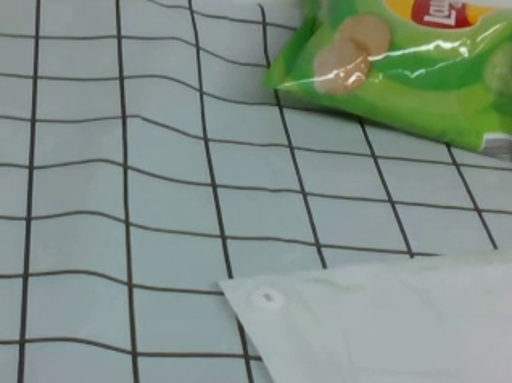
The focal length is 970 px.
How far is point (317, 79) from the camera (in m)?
0.613
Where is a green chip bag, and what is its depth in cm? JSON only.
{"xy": [461, 66], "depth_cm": 61.7}
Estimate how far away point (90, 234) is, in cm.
49.4
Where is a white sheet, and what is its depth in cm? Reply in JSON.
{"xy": [477, 380], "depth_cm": 46.8}
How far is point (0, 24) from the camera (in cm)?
62.8
